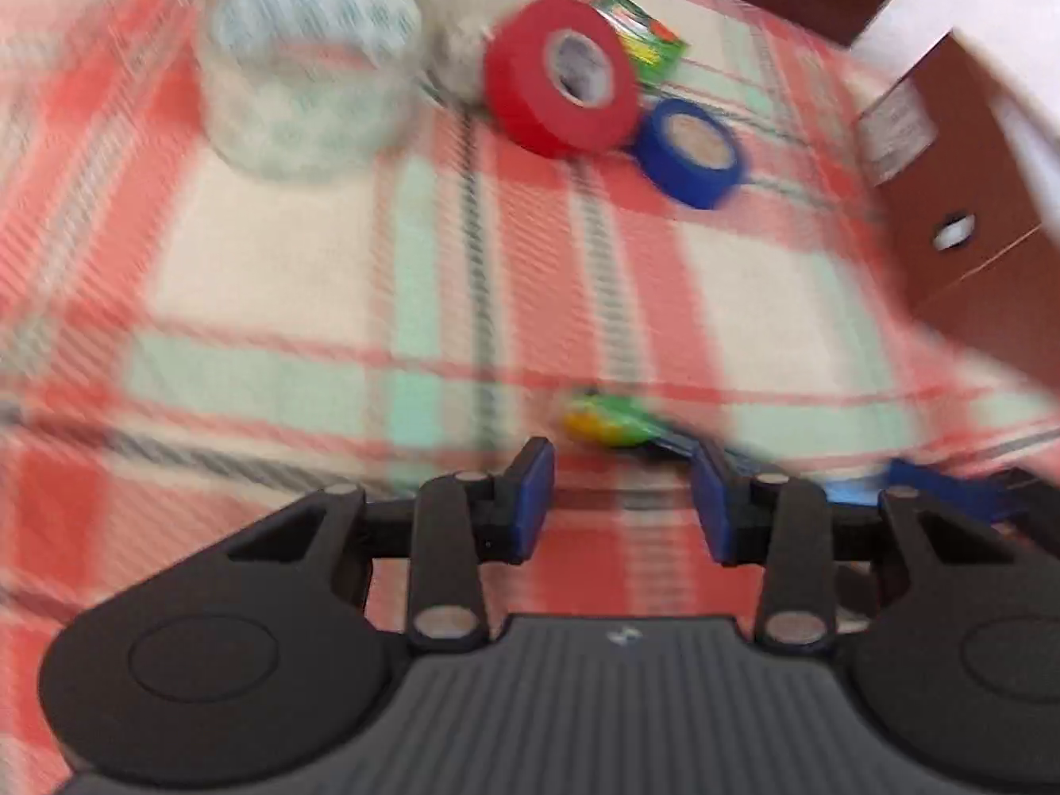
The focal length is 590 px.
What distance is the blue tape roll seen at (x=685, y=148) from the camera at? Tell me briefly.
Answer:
I'd estimate 25.6 cm.
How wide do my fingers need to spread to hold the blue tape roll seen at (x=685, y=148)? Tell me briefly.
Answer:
Around 5.1 cm, I'd say.
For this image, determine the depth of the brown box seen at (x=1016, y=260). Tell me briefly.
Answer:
Around 24.4 cm.
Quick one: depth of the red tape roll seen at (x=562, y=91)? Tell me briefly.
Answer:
Somewhere near 22.1 cm.
